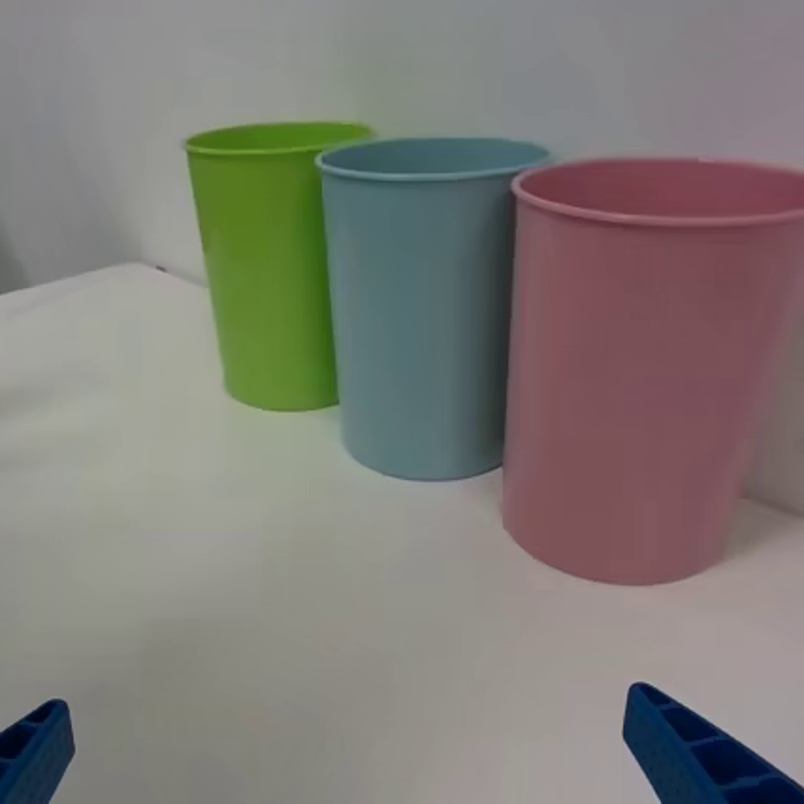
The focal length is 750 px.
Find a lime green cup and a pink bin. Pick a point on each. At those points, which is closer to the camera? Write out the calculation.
Lime green cup: pixel (273, 262), depth ≈ 59.7 cm
Pink bin: pixel (654, 369), depth ≈ 38.3 cm
Compare the depths: 38.3 < 59.7
Closer to the camera: pink bin
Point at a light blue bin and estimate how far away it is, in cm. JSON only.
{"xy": [426, 302], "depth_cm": 48.9}
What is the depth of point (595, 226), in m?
0.358
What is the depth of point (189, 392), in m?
0.724
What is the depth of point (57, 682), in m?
0.414
